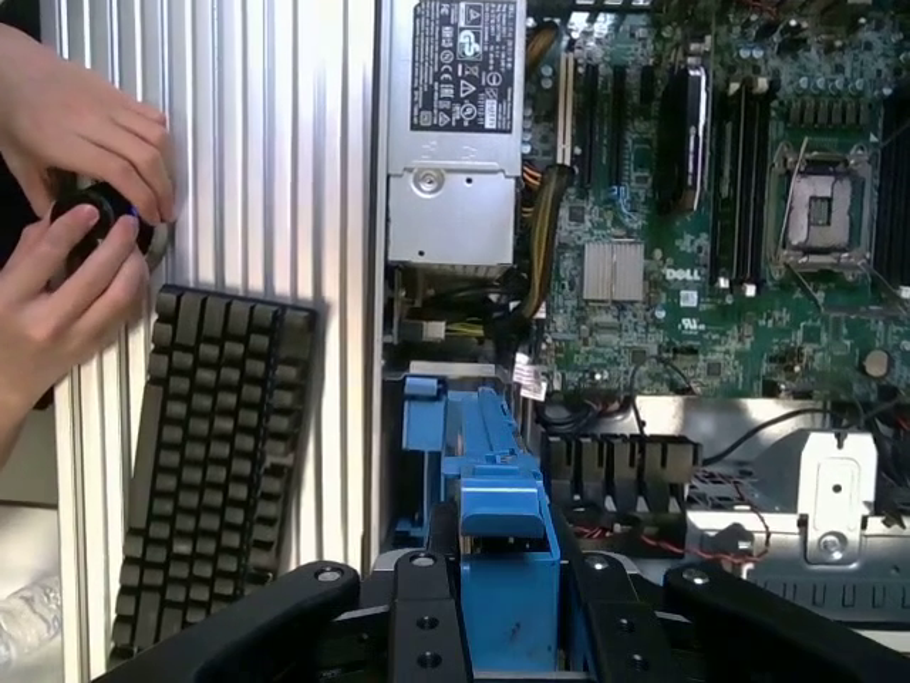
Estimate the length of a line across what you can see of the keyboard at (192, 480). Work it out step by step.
Real span ~ 11.7 cm
Edge pixels: (137, 472), (286, 494)
Span in pixels = sqrt((286 - 137)**2 + (494 - 472)**2) = 151 px
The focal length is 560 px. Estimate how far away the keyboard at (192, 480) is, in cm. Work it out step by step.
Distance = focal length * real span / span in pixels = 560 * 11.7 / 151 = 43.4 cm
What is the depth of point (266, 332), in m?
0.424
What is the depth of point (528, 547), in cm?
12.2
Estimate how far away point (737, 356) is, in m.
0.430
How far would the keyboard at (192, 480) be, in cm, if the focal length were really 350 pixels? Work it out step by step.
Distance = focal length * real span / span in pixels = 350 * 11.7 / 151 = 27.1 cm
